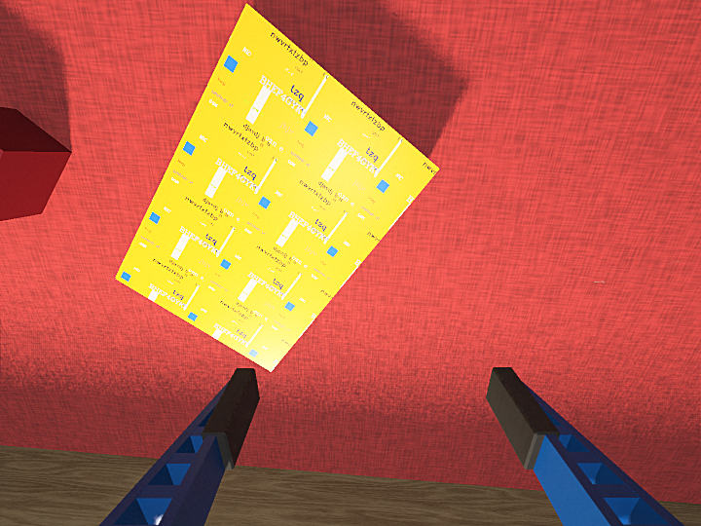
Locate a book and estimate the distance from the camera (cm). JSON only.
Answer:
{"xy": [270, 198], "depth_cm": 17.6}

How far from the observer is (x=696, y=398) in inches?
10.17

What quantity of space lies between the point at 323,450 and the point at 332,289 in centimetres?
21.3

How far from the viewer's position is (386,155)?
16.4cm

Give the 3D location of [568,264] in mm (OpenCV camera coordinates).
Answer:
(169, 1, 219)

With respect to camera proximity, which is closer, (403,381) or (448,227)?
(448,227)

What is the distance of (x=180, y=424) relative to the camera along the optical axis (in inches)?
11.78

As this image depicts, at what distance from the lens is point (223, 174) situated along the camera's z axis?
0.172 meters

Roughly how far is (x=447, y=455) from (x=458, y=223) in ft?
0.817

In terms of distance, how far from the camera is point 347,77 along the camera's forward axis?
0.182 meters

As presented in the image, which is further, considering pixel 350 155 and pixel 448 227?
pixel 448 227

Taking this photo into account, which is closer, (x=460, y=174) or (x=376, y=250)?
(x=460, y=174)

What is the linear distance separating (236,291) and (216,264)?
0.076ft

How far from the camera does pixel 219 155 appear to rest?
168mm

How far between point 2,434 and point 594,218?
0.622m

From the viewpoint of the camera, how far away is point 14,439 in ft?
1.049

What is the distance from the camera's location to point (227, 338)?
0.705 ft

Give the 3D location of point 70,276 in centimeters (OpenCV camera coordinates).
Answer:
(-24.0, 1.1, 24.2)
